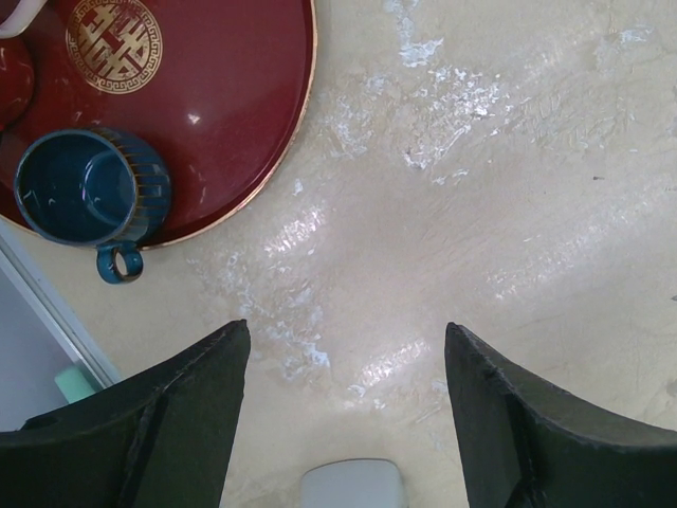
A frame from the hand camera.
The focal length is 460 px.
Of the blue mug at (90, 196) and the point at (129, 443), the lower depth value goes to the point at (129, 443).
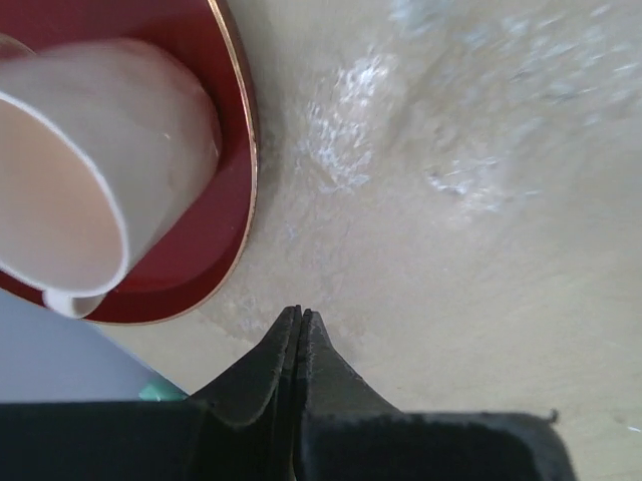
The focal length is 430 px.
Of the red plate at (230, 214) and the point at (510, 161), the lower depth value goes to the point at (510, 161).
